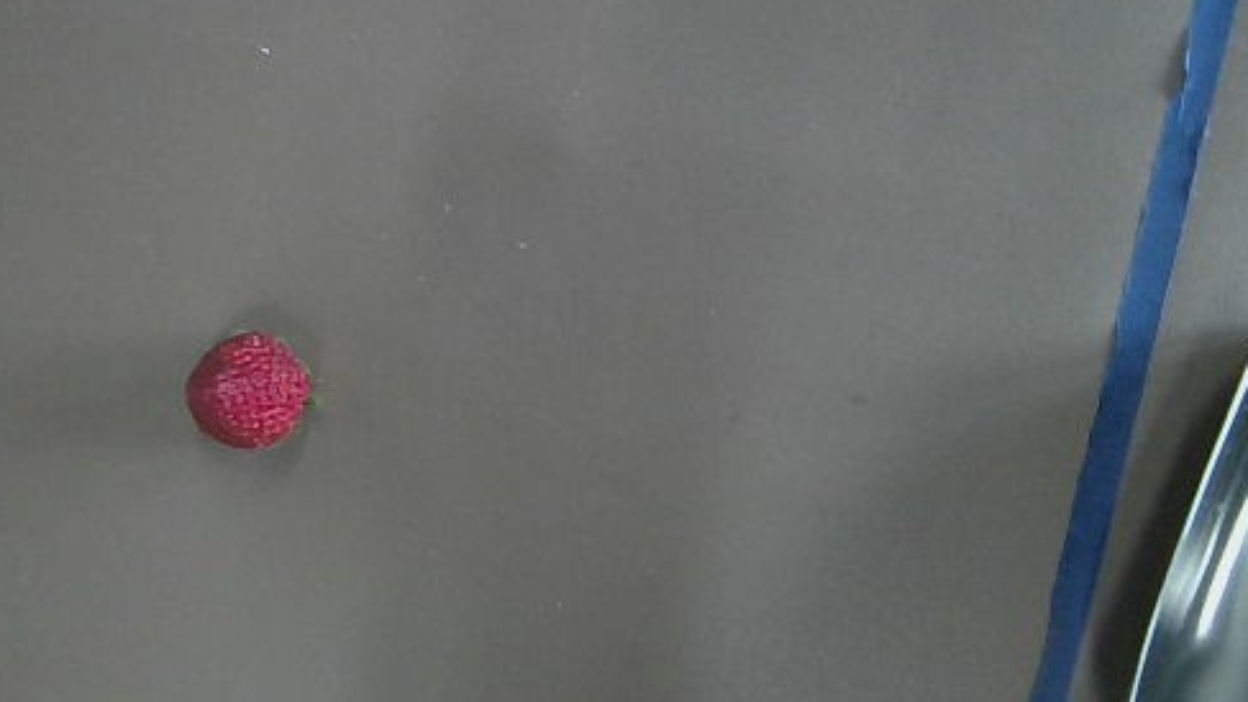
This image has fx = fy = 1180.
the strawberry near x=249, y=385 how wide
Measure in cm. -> approx. 3.0 cm
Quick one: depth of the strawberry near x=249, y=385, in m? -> approx. 0.308 m
